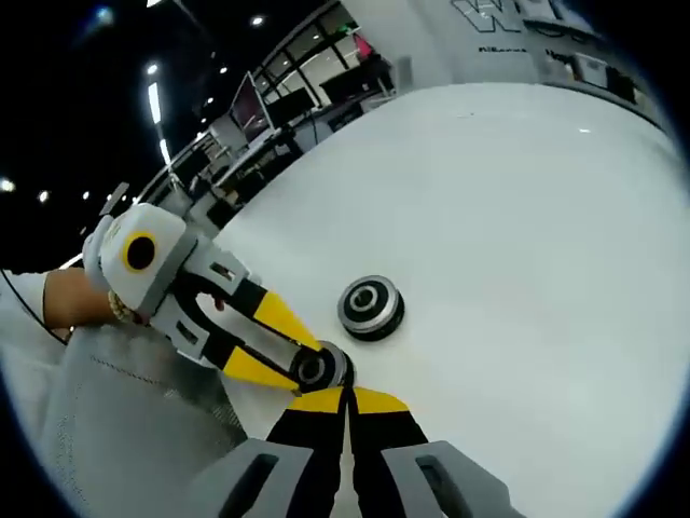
### How far into the scene is the spot at <197, 335>, counting from the camera? No need to be exact.
Around 5 inches.

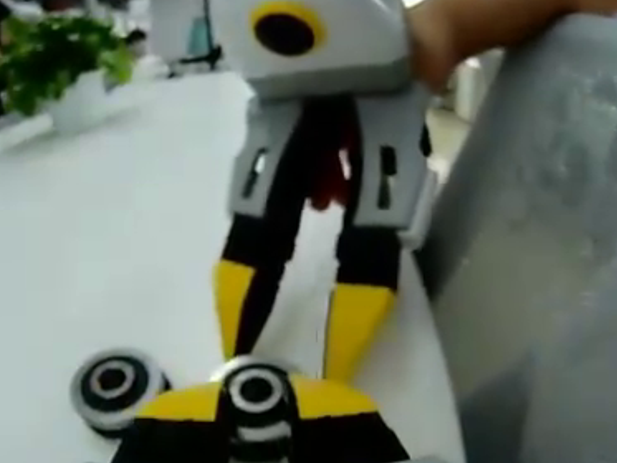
### How far into the scene is the spot at <495, 91>, counting from the camera? No need to be exact.
Around 8 inches.

